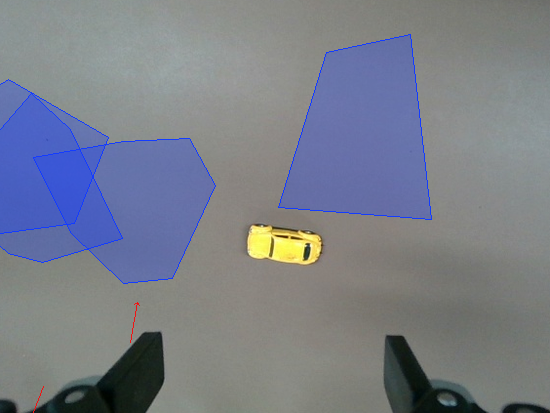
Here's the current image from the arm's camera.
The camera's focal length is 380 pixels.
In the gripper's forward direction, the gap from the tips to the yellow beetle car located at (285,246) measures 14.2 inches.
